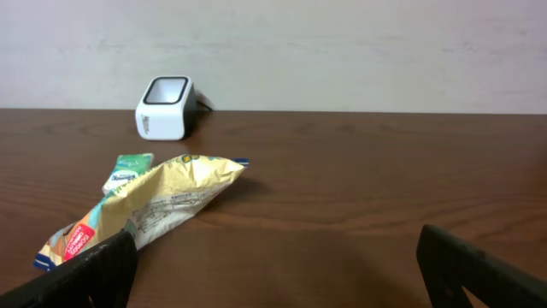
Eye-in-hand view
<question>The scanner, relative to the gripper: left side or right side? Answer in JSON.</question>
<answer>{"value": "left"}</answer>
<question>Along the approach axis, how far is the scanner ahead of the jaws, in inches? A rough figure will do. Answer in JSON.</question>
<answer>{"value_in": 16}</answer>
